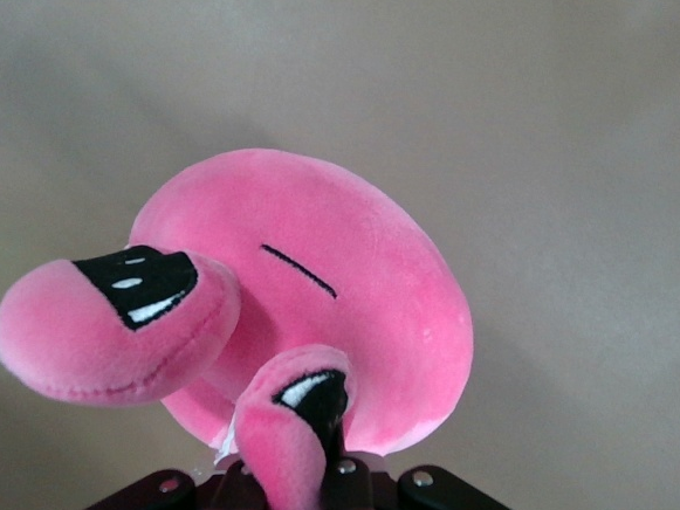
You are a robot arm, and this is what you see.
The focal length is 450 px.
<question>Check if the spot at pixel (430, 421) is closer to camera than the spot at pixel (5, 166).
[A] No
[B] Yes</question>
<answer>B</answer>
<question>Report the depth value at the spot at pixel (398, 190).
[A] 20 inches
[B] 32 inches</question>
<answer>A</answer>
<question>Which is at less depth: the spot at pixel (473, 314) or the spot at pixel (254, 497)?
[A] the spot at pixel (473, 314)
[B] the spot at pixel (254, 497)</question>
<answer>B</answer>
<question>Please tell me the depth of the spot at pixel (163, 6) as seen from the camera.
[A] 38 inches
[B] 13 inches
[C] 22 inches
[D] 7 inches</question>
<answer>C</answer>
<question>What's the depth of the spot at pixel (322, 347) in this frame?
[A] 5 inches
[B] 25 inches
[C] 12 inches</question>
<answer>A</answer>
